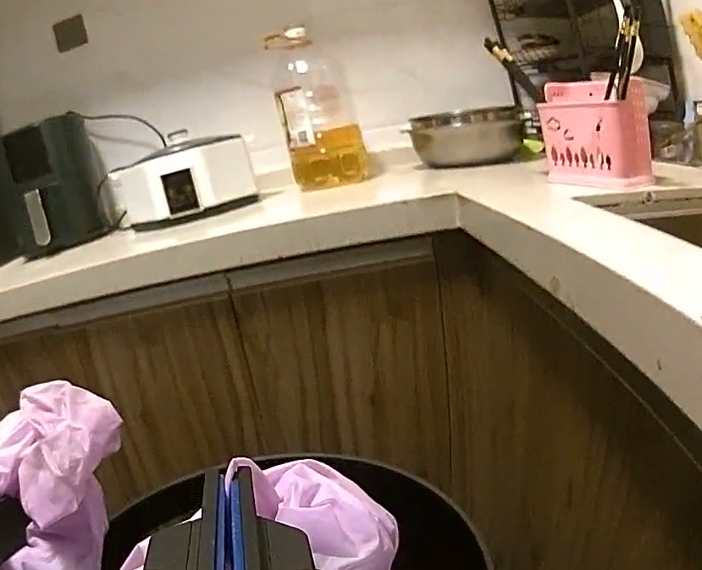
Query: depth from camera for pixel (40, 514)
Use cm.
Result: 12.0 centimeters.
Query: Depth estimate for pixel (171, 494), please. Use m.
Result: 0.282 meters.
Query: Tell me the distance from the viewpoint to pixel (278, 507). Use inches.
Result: 4.8 inches.
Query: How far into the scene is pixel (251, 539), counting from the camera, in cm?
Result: 8.7 centimeters.
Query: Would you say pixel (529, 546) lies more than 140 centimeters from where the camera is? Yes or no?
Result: No.
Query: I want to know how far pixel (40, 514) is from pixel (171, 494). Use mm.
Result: 174 millimeters.
